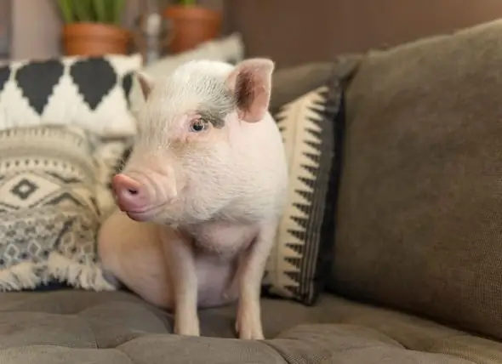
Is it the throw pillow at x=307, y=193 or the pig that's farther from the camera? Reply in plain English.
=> The throw pillow sits farther back.
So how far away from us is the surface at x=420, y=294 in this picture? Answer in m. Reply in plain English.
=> It's about 1.63 m away.
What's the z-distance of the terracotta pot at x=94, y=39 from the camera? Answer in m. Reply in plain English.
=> 2.76 m, roughly.
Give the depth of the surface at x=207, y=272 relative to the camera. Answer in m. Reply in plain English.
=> I'd estimate 1.69 m.
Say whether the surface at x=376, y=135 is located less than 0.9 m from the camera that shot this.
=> No
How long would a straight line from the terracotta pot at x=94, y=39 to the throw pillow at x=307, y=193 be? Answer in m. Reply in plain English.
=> That's roughly 1.16 m.
